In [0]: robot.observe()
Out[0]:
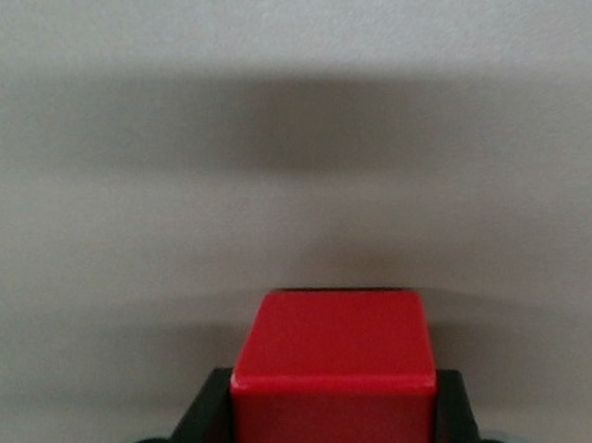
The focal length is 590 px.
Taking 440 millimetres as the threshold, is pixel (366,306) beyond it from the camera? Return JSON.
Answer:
{"answer": false}
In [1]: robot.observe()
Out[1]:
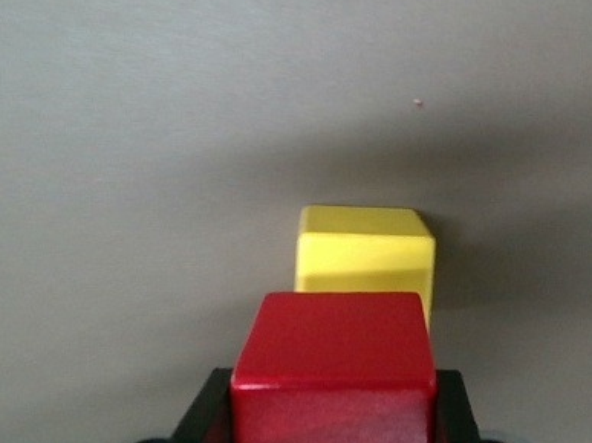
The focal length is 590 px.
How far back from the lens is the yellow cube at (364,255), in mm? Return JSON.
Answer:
{"answer_mm": 222}
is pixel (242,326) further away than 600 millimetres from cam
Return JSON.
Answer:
{"answer": false}
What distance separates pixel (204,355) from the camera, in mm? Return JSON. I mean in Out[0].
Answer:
{"answer_mm": 204}
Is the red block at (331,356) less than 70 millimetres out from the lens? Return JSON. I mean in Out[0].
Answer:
{"answer": false}
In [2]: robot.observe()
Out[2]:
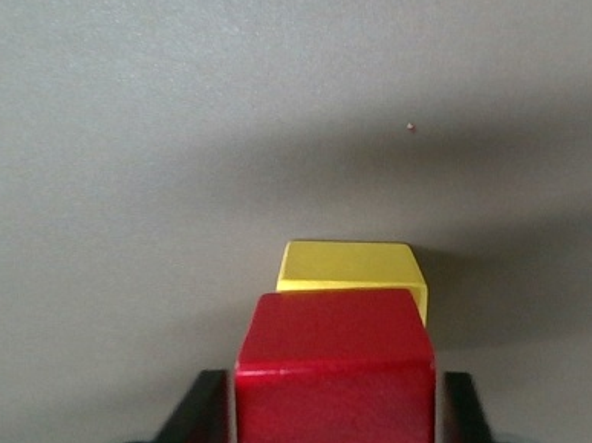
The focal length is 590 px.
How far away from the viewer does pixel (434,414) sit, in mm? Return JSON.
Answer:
{"answer_mm": 148}
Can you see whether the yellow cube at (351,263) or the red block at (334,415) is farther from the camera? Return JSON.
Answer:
{"answer": "yellow cube"}
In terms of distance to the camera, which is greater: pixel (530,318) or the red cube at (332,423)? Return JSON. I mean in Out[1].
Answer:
{"answer": "pixel (530,318)"}
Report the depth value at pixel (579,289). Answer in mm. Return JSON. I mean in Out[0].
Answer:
{"answer_mm": 184}
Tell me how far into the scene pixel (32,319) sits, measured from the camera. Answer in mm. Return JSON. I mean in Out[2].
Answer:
{"answer_mm": 257}
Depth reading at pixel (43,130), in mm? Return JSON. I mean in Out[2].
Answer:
{"answer_mm": 237}
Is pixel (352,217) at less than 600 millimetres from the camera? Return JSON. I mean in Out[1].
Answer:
{"answer": true}
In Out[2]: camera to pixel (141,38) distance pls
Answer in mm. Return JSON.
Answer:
{"answer_mm": 226}
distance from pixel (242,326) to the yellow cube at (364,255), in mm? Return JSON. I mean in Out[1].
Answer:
{"answer_mm": 83}
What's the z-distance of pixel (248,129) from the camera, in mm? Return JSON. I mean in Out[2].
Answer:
{"answer_mm": 232}
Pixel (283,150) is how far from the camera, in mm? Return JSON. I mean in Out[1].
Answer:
{"answer_mm": 258}
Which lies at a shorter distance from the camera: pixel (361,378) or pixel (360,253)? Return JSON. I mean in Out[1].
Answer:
{"answer": "pixel (361,378)"}
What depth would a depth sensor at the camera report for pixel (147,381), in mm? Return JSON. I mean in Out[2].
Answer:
{"answer_mm": 262}
